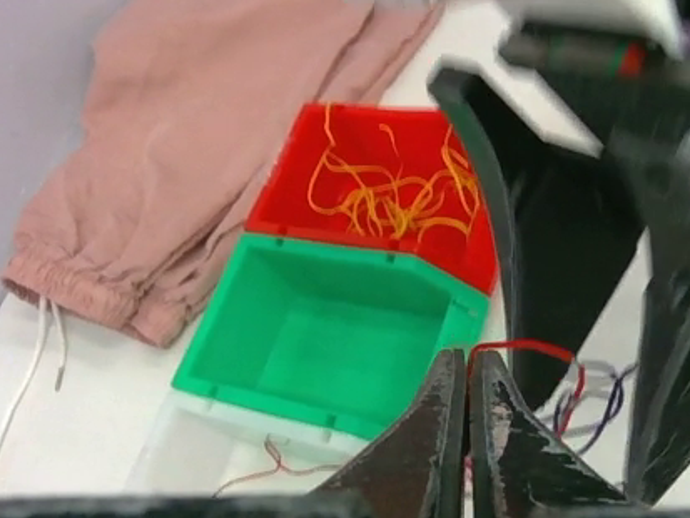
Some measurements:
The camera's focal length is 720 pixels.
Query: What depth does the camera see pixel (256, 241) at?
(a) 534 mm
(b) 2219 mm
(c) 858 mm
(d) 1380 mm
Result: a
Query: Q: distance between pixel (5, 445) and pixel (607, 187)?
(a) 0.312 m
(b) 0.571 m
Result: b
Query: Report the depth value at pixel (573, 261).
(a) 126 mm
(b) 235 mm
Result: b
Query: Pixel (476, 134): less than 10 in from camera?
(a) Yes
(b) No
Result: a
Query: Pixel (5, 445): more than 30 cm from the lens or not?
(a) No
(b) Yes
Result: b
